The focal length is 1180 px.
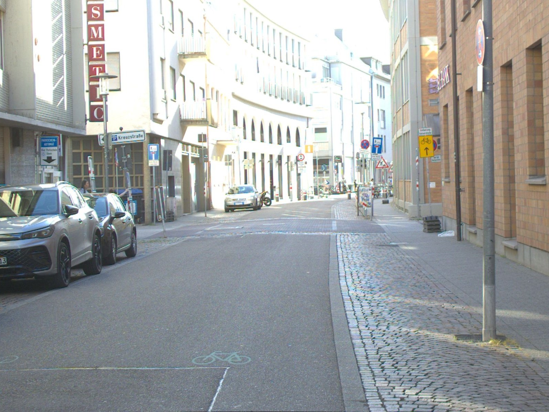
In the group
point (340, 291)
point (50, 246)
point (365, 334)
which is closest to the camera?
point (365, 334)

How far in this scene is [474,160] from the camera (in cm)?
2872

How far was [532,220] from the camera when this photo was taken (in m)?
19.9

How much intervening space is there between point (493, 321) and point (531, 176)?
7.61 meters

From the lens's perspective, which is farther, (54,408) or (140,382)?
(140,382)

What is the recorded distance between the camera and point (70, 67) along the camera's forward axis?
109 ft

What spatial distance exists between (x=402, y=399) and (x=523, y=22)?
13126mm

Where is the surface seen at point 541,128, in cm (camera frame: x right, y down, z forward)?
(425, -122, 1875)

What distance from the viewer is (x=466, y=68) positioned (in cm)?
2854

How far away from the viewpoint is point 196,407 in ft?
26.9

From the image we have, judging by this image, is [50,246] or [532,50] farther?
[532,50]

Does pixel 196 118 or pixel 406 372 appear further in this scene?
pixel 196 118

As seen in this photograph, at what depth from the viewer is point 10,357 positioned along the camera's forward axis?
1067cm

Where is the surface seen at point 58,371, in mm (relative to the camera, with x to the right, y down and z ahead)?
(-1784, 1356, 9689)

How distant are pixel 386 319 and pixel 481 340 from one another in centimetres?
186

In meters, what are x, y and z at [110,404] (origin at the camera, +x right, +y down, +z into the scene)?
(-1.15, 1.38, 8.21)

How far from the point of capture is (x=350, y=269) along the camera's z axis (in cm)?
2006

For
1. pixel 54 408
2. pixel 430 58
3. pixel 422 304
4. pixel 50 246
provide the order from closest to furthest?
pixel 54 408, pixel 422 304, pixel 50 246, pixel 430 58

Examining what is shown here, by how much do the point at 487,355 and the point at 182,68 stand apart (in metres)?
44.0

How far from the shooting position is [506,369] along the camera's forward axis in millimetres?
9509

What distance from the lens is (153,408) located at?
26.4 feet

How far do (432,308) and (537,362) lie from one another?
12.7 ft

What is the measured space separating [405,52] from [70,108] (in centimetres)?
2611
